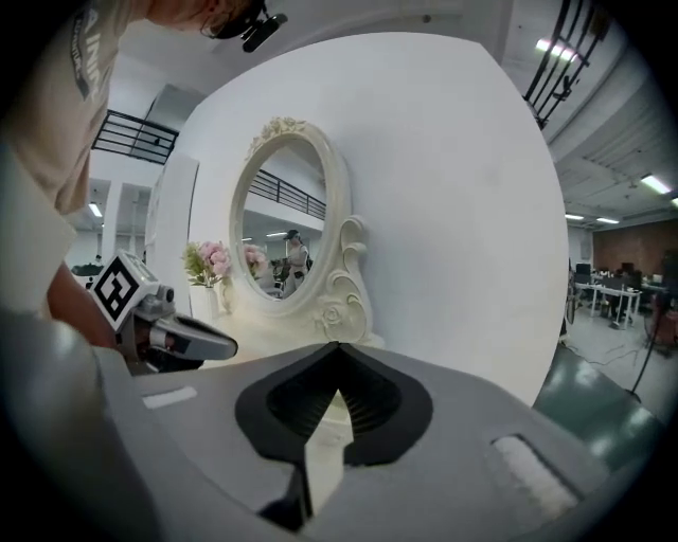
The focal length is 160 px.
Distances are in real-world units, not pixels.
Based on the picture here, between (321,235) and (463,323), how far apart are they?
41.5cm

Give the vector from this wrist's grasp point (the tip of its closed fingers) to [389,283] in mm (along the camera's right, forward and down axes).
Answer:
(127, 273, -16)

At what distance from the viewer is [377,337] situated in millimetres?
365

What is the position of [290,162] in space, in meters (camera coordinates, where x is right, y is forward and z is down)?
(-0.170, 0.488, -0.367)

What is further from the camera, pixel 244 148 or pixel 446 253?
pixel 244 148

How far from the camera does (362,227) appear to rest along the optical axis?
0.355 metres

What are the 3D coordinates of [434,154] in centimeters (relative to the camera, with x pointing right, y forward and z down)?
(23.2, 31.1, -27.9)

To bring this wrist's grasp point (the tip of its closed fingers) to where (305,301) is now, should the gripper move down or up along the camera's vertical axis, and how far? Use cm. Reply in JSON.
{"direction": "down", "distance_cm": 3.3}

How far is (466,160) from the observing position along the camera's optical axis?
0.930 feet

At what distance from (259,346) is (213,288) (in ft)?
1.137

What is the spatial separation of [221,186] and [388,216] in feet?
2.923

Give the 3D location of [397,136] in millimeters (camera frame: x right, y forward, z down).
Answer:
(152, 339, -347)

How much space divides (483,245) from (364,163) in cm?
35.1

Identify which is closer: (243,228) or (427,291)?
(427,291)

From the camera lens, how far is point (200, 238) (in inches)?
33.04

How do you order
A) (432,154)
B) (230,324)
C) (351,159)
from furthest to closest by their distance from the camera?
(230,324) > (351,159) > (432,154)

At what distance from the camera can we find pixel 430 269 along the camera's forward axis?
0.339 m

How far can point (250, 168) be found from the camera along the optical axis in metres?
0.536

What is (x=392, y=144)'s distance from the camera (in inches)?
13.65

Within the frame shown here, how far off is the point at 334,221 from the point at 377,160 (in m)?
0.204

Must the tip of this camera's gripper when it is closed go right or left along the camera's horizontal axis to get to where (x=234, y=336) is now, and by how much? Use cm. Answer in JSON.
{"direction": "left", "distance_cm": 32.3}

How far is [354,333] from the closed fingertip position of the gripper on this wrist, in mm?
278

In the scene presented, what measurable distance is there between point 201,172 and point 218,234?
2.812ft

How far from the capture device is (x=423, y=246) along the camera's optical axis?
0.342m

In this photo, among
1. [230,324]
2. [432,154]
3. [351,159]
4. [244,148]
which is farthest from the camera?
[244,148]

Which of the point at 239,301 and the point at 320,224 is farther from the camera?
the point at 239,301

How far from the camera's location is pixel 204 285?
52.2 centimetres
